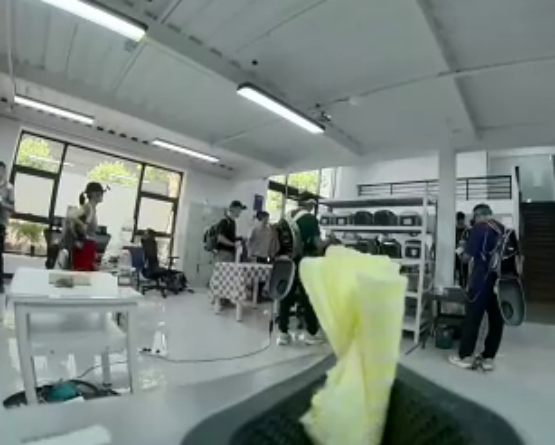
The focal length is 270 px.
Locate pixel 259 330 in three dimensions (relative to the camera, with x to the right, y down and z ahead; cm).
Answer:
(-25.6, 129.2, 326.0)

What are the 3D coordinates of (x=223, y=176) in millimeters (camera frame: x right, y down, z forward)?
(-1148, -952, 5843)

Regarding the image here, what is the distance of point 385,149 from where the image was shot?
3767 millimetres

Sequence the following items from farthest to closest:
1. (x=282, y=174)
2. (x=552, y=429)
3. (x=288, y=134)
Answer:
1. (x=282, y=174)
2. (x=288, y=134)
3. (x=552, y=429)

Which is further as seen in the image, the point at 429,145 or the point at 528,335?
the point at 429,145

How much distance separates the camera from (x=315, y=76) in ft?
8.479

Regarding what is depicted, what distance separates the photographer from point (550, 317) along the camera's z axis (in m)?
2.244

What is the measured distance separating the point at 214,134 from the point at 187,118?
1.963 feet

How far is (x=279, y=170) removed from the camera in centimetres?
510.3

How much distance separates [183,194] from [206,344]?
3.612 m

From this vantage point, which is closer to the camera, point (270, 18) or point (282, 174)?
point (270, 18)

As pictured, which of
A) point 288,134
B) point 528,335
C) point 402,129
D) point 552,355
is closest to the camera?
point 552,355

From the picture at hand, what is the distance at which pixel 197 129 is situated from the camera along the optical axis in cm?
430.8

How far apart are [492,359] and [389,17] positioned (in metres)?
3.124

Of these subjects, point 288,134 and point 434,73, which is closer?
point 434,73

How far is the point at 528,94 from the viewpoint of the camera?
1.789 metres

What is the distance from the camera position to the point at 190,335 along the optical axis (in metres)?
2.896

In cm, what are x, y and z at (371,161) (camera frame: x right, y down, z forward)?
(142.6, -95.9, 398.1)

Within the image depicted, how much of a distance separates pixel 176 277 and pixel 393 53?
4680 millimetres

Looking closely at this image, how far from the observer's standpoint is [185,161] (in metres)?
5.698

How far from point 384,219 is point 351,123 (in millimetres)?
1371

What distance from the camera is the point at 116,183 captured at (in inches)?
208.73

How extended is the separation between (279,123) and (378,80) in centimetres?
163.3
